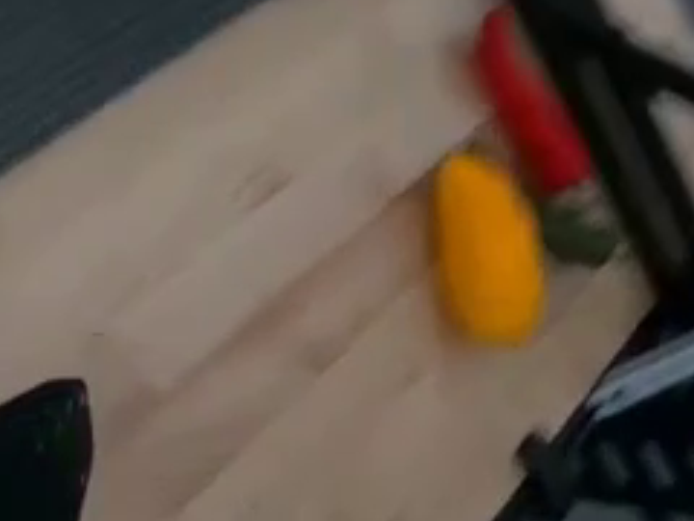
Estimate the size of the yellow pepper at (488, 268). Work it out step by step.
True size ≈ 10.7 cm
Endpoints: (488, 160), (488, 342)
Size in pixels = 342 - 160 = 182 px
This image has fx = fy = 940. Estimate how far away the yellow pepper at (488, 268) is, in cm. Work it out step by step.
Distance = focal length * true size / size in pixels = 940 * 10.7 / 182 = 55.3 cm
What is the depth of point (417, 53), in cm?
57.1
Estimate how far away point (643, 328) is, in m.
0.682
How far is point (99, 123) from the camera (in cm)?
44.1
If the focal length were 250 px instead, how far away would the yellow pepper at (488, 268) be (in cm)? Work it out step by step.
Distance = focal length * true size / size in pixels = 250 * 10.7 / 182 = 14.7 cm
